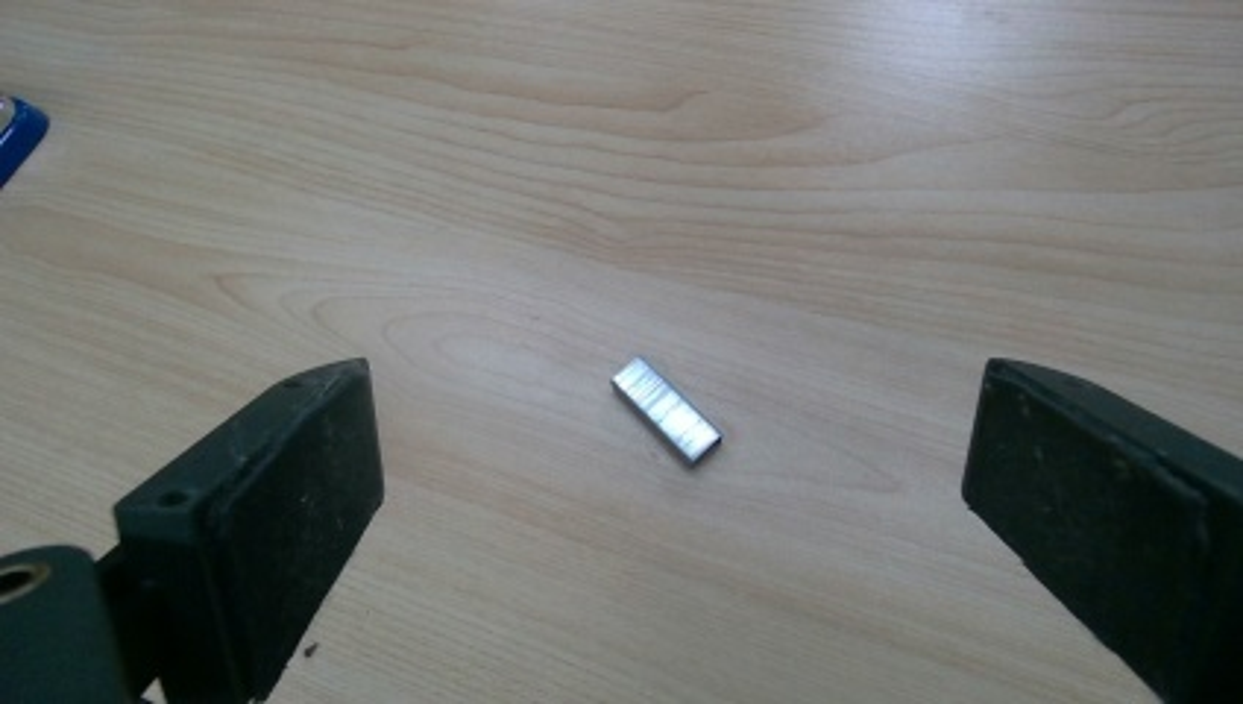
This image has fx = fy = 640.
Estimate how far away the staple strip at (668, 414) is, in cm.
19.2
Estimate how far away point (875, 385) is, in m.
0.192
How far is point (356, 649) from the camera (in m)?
0.179
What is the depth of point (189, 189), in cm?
26.4
